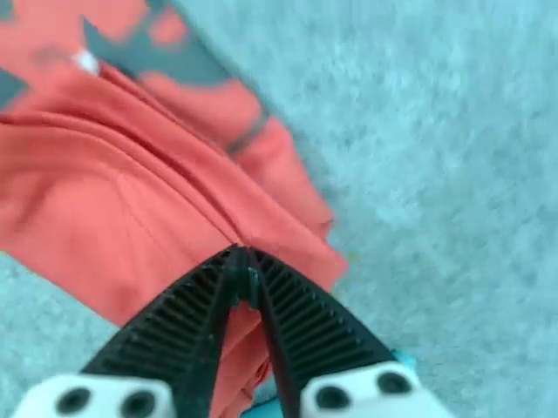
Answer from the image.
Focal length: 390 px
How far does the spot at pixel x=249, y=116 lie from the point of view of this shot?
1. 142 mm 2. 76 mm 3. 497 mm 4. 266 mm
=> 1
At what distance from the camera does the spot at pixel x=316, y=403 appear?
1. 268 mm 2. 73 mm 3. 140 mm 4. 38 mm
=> 2
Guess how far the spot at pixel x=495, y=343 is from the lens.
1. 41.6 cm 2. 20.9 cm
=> 2
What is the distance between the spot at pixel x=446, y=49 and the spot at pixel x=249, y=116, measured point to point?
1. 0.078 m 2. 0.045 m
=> 1
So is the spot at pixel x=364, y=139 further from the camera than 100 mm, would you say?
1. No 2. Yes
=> 2
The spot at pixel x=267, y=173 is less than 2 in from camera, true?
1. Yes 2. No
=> 2
